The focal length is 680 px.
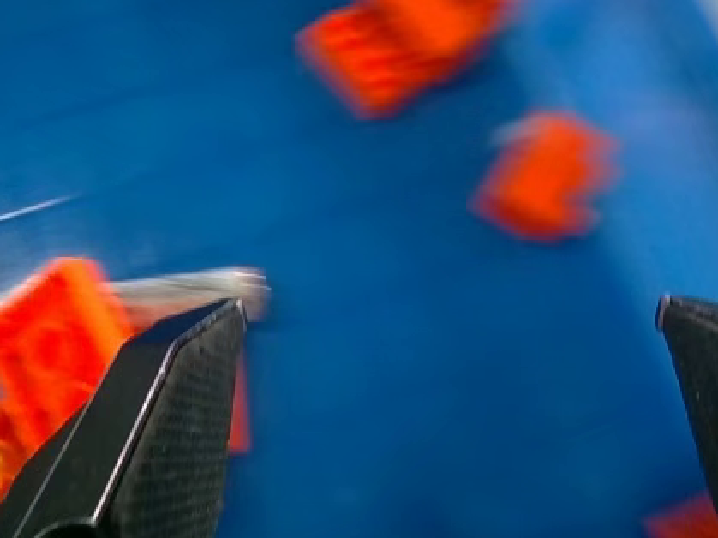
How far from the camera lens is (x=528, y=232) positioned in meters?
0.186

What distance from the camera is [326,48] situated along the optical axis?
19.1 centimetres

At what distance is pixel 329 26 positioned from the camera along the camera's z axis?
0.191 meters

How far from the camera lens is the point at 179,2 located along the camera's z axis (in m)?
0.197

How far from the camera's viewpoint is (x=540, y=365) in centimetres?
17.7

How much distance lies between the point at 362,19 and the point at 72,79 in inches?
3.27

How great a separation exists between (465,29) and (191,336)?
144 millimetres

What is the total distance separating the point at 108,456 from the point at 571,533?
0.438 ft

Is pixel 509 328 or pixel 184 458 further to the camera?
pixel 509 328

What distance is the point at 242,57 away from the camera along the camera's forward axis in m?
0.193

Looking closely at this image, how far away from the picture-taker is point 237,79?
7.52 inches

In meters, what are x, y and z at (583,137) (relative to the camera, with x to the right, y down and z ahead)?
(0.062, -0.036, 0.189)

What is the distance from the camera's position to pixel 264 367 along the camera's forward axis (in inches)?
6.59

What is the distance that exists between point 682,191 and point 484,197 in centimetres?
5.6

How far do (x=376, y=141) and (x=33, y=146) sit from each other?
0.303ft

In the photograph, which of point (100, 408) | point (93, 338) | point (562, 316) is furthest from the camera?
point (562, 316)

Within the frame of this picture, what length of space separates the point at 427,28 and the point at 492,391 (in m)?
0.101

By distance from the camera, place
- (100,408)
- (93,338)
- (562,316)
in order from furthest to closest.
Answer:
(562,316) > (93,338) > (100,408)

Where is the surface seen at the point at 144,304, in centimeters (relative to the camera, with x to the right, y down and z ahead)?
(-5.1, 0.8, 16.1)

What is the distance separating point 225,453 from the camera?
0.298 feet

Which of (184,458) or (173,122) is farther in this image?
(173,122)

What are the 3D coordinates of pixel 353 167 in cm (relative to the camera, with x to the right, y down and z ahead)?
(-0.1, -2.8, 18.6)
